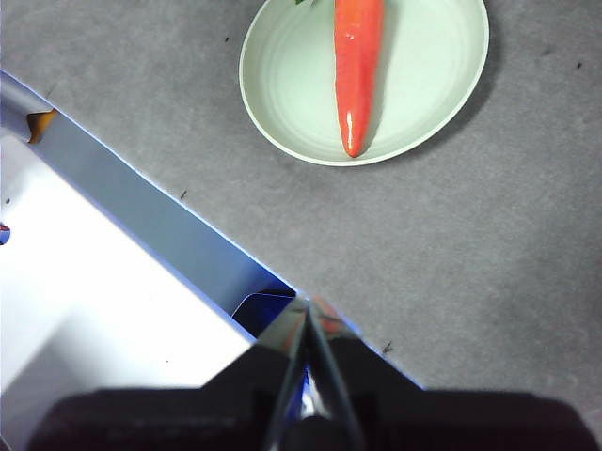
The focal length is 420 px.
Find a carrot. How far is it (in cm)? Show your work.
Position in the image: (357, 65)
Edge pixels: (335, 78), (375, 79)
Size in pixels = √((375 - 335)² + (79 - 78)²) = 40 px
True size ≈ 3.2 cm
Depth = focal length · true size / size in pixels = 420 · 3.2 / 40 = 33.6 cm
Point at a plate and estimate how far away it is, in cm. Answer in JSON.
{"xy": [424, 74], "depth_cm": 33.7}
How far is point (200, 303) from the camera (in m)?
0.367
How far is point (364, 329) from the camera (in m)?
0.307
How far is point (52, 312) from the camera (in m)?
0.391
